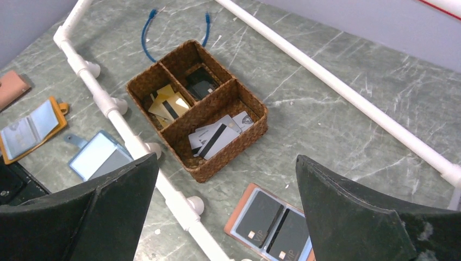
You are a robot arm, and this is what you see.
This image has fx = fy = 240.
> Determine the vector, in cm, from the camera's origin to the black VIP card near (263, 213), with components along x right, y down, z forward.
5.3, 15.4, 43.3
